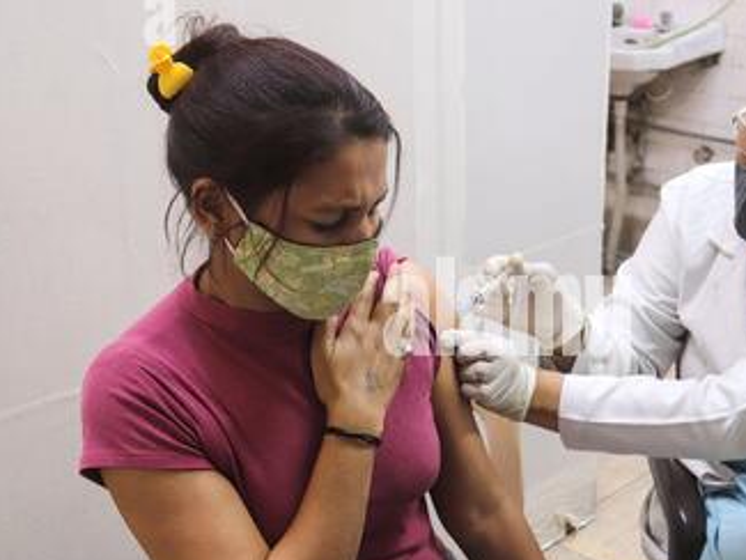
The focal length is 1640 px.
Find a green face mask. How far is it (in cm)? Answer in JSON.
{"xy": [304, 269], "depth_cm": 189.3}
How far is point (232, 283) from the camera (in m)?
1.930
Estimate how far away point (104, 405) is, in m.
1.833
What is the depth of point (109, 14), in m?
2.202
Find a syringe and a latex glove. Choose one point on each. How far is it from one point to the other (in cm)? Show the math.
Syringe: pixel (494, 285), depth ~ 227.3 cm
Latex glove: pixel (533, 301), depth ~ 234.9 cm
Difference in the image plane ~ 5.9 cm
Depth difference = 234.9 - 227.3 = 7.6 cm
Straight-line distance = sqrt(difference in the image plane**2 + depth difference**2) = sqrt(5.9**2 + 7.6**2) = 9.6 cm
